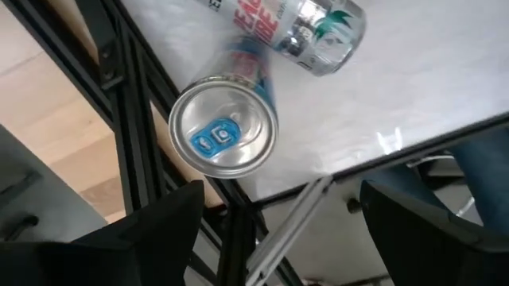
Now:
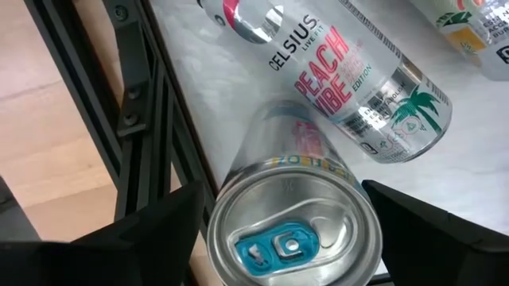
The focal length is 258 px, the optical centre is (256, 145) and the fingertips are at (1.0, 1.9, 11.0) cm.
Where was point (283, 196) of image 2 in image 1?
[212, 103]
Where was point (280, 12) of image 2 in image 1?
out of view
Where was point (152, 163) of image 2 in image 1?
[135, 109]
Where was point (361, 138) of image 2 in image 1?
[296, 58]
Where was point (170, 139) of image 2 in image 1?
[146, 85]
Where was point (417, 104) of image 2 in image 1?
[331, 22]
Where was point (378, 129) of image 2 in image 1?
[305, 48]
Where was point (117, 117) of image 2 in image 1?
[98, 74]
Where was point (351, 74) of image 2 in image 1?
[273, 4]
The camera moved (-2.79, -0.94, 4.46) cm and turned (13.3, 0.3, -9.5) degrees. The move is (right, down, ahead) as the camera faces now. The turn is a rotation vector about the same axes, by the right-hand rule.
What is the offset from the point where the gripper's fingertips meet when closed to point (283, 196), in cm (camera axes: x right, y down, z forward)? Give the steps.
Same point in image 1: (212, 103)
Lens distortion: small
Corrected for the turn = (212, 103) rotated by (-13.3, -0.3, 9.5) degrees = (214, 156)
Shift in x = 214 - 283 = -69 px
Pixels from centre = 214 - 256 = -42 px
Depth = (focal length * move right - pixels from centre * move ahead) / shift = (258 * (-2.79) - (-42) * 4.46) / (-69) = (-719.82 - (-187.32)) / (-69) = -532.5 / (-69) = 7.7 cm
Right of the camera = (x - centre x) * depth / focal length = (283 - 256) * 7.7 / 258 = 0.8 cm
Down from the camera = (y - centre y) * depth / focal length = (196 - 145) * 7.7 / 258 = 1.5 cm
Offset = (right, down, depth) - fingertips = (0.8, 1.5, 7.7) - (1.0, 1.9, 11.0) = (-0.2, -0.4, -3.3) cm
Between the fingers? maybe
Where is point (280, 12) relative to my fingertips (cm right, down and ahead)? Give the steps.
Same point in image 1: out of view, so can't triangulate
Depth ≈ 12.4 cm
Right of the camera = (x - centre x) * depth / focal length = (280 - 256) * 12.4 / 258 = 1.2 cm
Down from the camera = (y - centre y) * depth / focal length = (12 - 145) * 12.4 / 258 = -6.4 cm
Offset = (right, down, depth) - fingertips = (1.2, -6.4, 12.4) - (1.0, 1.9, 11.0) = (0.2, -8.3, 1.4) cm
Between the fingers? no
